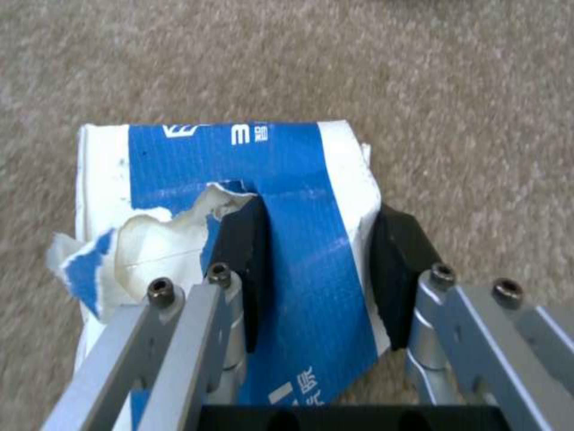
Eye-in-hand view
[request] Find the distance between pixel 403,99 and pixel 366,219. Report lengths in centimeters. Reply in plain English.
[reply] roughly 8.4 centimeters
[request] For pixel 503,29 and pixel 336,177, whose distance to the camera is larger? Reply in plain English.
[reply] The more distant is pixel 503,29.
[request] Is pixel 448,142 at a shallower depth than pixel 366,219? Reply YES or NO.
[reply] NO
